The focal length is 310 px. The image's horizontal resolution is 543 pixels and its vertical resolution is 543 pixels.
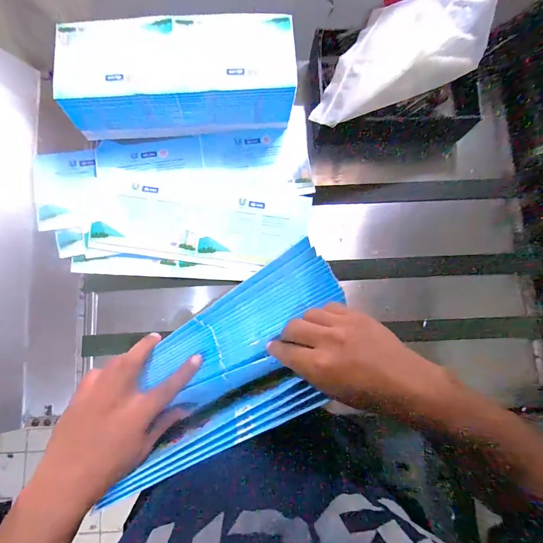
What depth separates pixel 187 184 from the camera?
0.447 m

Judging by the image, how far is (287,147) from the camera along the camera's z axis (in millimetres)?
474

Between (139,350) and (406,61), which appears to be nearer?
(139,350)

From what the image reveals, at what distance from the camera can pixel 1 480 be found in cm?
28.5

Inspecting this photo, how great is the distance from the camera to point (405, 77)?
1.376 feet

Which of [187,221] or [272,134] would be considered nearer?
[187,221]

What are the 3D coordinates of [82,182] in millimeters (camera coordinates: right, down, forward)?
(-277, -129, 440)

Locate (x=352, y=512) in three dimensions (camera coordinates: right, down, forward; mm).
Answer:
(57, 173, 211)

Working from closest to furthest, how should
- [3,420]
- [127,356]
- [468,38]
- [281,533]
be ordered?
[281,533] → [127,356] → [3,420] → [468,38]

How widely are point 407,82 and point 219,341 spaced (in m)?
0.403

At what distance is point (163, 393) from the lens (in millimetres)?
288

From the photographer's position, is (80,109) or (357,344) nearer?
(357,344)

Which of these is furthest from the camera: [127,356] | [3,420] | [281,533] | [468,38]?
[468,38]

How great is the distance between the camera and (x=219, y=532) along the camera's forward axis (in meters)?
0.198

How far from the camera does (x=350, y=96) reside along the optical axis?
42.3cm

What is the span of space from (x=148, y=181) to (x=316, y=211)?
245mm

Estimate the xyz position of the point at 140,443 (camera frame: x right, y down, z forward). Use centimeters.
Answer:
(-12.6, 16.5, 27.4)

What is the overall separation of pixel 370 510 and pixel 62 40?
0.610 meters

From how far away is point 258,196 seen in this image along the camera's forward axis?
45.2cm

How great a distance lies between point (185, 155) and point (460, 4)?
1.272 ft

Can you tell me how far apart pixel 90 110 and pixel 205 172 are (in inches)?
6.61

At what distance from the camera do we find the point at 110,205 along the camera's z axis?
43.6 cm

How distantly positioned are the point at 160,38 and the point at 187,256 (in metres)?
0.284
